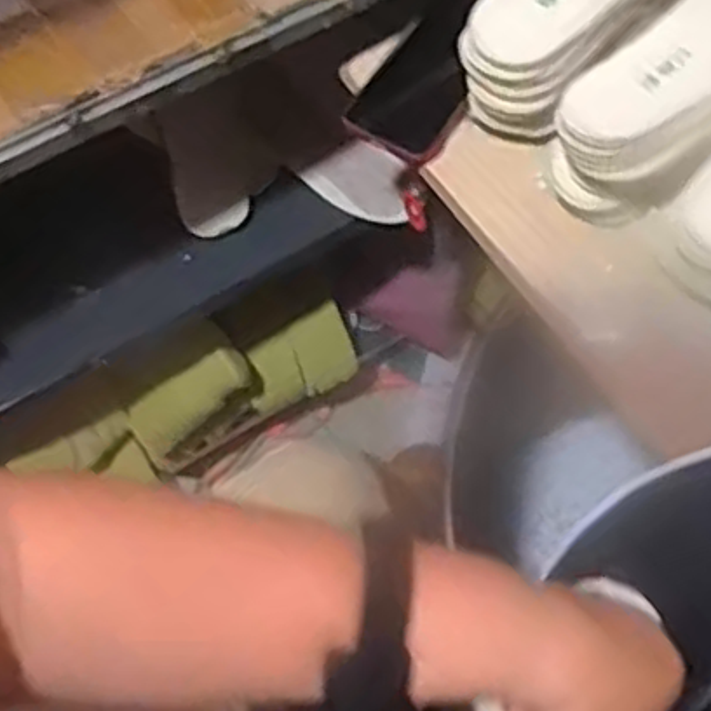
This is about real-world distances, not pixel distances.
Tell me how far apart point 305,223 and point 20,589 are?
0.61 metres

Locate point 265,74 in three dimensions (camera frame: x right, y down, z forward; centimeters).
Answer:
(-8.3, -25.9, 90.8)

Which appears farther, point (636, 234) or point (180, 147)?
point (180, 147)

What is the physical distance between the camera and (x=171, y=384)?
1.04 meters

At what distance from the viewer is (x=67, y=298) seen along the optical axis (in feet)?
3.00

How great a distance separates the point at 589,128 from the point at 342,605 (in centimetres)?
36.9

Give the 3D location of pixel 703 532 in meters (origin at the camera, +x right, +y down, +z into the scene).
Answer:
(0.202, 0.102, 0.589)

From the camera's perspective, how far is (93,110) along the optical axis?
641mm

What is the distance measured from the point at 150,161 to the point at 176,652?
629 millimetres

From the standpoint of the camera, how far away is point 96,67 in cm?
64.0

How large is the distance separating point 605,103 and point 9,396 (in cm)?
56.6

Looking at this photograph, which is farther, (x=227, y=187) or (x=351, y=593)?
(x=227, y=187)

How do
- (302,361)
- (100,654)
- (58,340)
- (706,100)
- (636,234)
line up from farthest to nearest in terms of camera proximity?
(302,361) → (58,340) → (636,234) → (706,100) → (100,654)

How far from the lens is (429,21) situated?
80.3 cm

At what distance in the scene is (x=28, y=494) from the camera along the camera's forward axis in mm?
370

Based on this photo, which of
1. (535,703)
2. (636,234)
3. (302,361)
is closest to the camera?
(535,703)

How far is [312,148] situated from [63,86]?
1.115 ft

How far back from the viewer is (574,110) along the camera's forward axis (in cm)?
62.7

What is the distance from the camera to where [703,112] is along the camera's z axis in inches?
24.69

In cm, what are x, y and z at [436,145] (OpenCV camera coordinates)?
(5.9, -15.4, 72.6)

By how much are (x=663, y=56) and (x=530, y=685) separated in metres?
0.41

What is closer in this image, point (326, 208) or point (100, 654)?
point (100, 654)

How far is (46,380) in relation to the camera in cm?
89.5
